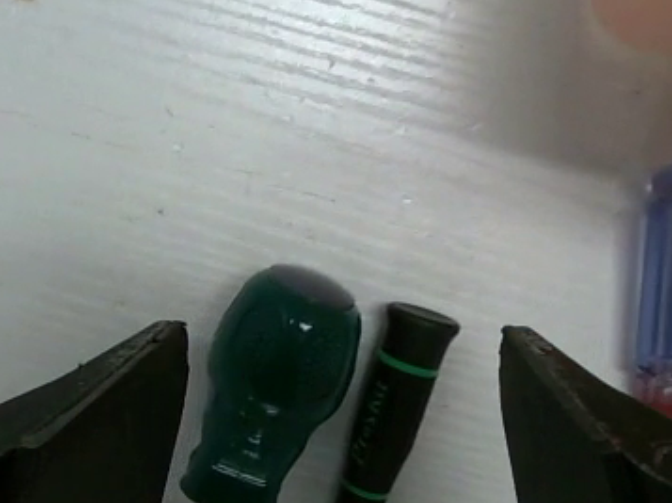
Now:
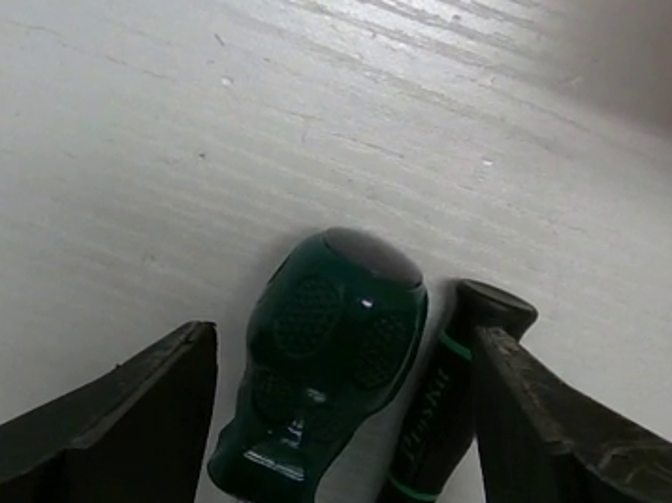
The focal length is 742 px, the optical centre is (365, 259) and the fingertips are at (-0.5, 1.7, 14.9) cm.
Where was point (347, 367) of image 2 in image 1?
[294, 382]
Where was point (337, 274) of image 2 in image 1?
[280, 303]
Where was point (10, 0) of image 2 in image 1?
out of view
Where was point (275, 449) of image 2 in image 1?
[239, 460]
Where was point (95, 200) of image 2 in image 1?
[68, 257]
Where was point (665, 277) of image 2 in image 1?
[570, 288]
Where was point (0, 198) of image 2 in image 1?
out of view
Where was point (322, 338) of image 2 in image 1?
[271, 358]
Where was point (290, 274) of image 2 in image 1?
[241, 306]
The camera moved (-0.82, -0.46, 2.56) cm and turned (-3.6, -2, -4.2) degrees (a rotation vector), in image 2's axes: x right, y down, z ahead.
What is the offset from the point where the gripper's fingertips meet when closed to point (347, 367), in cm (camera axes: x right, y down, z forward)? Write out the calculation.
In image 1: (294, 382)
Lens distortion: small
With the camera's turn undone = (294, 382) rotated by (3.6, 2, 4.2) degrees = (314, 330)
Shift in y = 330 − 367 = -37 px
Pixels from centre = 330 − 259 = 71 px
Depth = (focal length × move down − pixels from centre × move ahead) ÷ shift = (742 × (-0.46) − 71 × 2.56) ÷ (-37) = (-341.32 − 181.76) ÷ (-37) = -523.08 ÷ (-37) = 14.1 cm
Right of the camera = (x − centre x) × depth ÷ focal length = (347 − 365) × 14.1 ÷ 742 = -0.3 cm
Down from the camera = (y − centre y) × depth ÷ focal length = (367 − 259) × 14.1 ÷ 742 = 2.1 cm
Offset = (right, down, depth) − fingertips = (-0.3, 2.1, 14.1) − (-0.5, 1.7, 14.9) = (0.2, 0.4, -0.8) cm
If I closed now, would that point be between the fingertips? yes
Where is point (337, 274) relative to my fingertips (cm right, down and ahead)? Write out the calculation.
In image 1: (280, 303)
Lens distortion: small
With the camera's turn undone = (280, 303) rotated by (3.6, 2, 4.2) degrees = (305, 251)
Shift in x = 305 − 337 = -32 px
Pixels from centre = 305 − 365 = -60 px
Depth = (focal length × move right − pixels from centre × move ahead) ÷ shift = (742 × (-0.82) − (-60) × 2.56) ÷ (-32) = (-608.44 − (-153.6)) ÷ (-32) = -454.84 ÷ (-32) = 14.2 cm
Right of the camera = (x − centre x) × depth ÷ focal length = (337 − 365) × 14.2 ÷ 742 = -0.5 cm
Down from the camera = (y − centre y) × depth ÷ focal length = (274 − 259) × 14.2 ÷ 742 = 0.3 cm
Offset = (right, down, depth) − fingertips = (-0.5, 0.3, 14.2) − (-0.5, 1.7, 14.9) = (0.0, -1.4, -0.7) cm
If I closed now, would that point be between the fingertips? maybe
